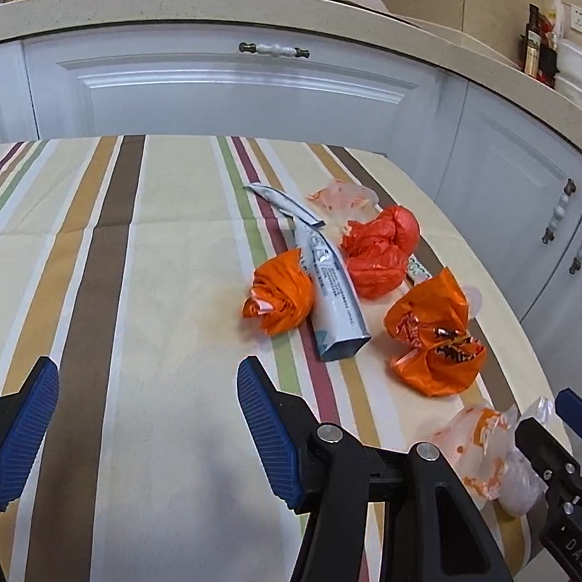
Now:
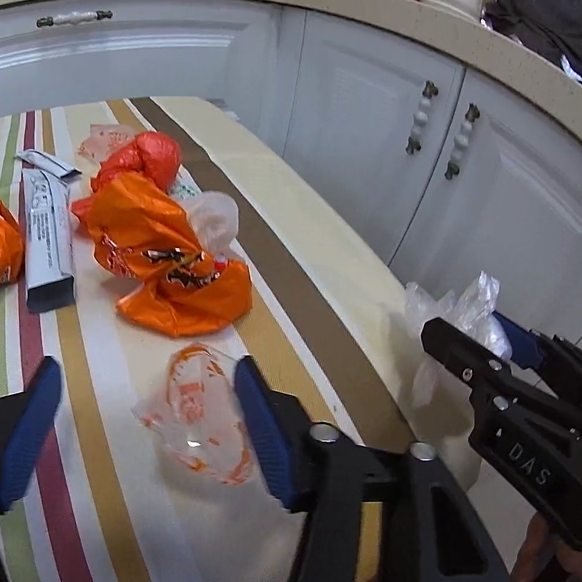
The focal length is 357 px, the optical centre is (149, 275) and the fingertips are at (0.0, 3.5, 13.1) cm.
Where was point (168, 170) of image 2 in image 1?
[412, 245]
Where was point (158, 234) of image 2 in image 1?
[449, 318]
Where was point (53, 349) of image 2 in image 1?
[343, 398]
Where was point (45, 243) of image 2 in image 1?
[342, 299]
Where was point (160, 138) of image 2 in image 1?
[410, 215]
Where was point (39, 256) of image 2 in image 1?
[340, 312]
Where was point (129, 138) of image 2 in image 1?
[378, 206]
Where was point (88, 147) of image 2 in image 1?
[325, 198]
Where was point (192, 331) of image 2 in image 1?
[440, 393]
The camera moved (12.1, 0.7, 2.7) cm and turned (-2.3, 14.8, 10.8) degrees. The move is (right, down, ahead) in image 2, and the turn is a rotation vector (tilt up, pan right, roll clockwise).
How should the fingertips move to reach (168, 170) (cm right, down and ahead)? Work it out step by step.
In image 1: (412, 245)
Lens distortion: too large to triangulate
Depth by eye ≈ 24.0 cm
Right of the camera ≈ 1.3 cm
Down from the camera ≈ -7.3 cm
Offset = (right, down, depth) − fingertips = (1.3, -7.3, 24.0) − (0.0, 3.5, 13.1) = (1.3, -10.8, 10.9) cm
Between the fingers? no
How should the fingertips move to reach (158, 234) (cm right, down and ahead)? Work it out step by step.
In image 1: (449, 318)
Lens distortion: too large to triangulate
Depth by eye ≈ 15.5 cm
Right of the camera = (x − centre x) × depth ÷ focal length = (158 − 149) × 15.5 ÷ 357 = 0.4 cm
Down from the camera = (y − centre y) × depth ÷ focal length = (234 − 275) × 15.5 ÷ 357 = -1.8 cm
Offset = (right, down, depth) − fingertips = (0.4, -1.8, 15.5) − (0.0, 3.5, 13.1) = (0.4, -5.3, 2.4) cm
Between the fingers? no
